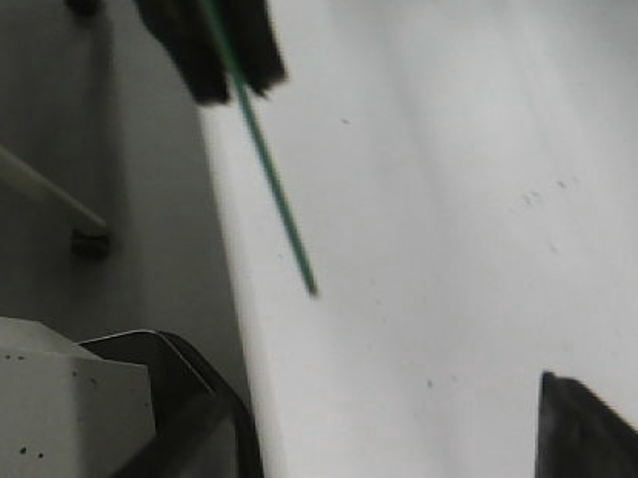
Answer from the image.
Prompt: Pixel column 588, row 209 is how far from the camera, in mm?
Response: About 308mm

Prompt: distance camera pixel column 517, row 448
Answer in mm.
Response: About 270mm

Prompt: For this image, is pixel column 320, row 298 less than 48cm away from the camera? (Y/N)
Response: Y

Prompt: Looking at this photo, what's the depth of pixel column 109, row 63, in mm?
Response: About 1275mm

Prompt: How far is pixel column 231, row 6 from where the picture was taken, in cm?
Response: About 13.0cm

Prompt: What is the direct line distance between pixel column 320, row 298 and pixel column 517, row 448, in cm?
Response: About 9.2cm

